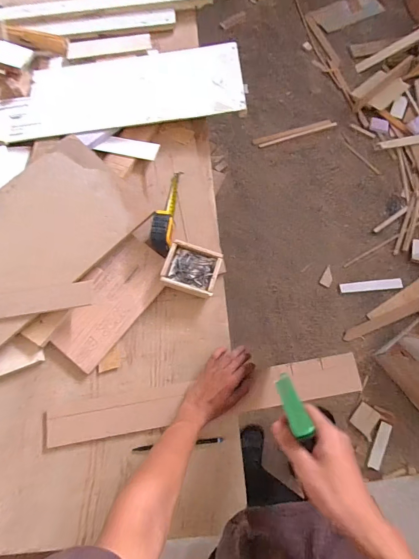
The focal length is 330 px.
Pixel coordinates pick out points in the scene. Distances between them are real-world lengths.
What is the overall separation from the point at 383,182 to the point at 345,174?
0.185 meters

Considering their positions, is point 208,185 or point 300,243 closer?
point 208,185

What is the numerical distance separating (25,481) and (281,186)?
1.510 m

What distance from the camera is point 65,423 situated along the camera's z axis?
621mm

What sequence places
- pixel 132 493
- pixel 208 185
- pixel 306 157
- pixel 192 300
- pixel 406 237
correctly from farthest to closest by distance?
pixel 306 157, pixel 406 237, pixel 208 185, pixel 192 300, pixel 132 493

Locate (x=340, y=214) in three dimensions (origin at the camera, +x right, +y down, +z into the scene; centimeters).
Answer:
(62.5, -31.0, 155.8)

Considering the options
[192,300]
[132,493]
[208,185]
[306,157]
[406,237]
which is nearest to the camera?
[132,493]

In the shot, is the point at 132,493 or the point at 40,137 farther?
the point at 40,137

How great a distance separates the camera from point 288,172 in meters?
1.663

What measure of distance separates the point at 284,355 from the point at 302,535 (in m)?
0.981

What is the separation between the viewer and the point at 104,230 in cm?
70.7

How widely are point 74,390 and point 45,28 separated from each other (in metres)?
0.991

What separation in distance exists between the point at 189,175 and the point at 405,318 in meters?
1.167

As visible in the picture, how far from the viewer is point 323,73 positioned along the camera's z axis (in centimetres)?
184.0

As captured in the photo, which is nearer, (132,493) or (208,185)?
(132,493)

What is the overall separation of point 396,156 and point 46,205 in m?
1.632

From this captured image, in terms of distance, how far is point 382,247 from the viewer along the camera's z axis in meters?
1.493

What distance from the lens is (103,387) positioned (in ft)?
2.118

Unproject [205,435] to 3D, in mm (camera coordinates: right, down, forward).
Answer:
(-8, 293, 613)

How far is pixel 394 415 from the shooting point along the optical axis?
127.3 centimetres

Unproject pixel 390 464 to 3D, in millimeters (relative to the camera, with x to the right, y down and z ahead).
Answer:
(693, 710, 1249)

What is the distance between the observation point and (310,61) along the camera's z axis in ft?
6.139

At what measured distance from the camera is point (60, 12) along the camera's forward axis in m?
0.953
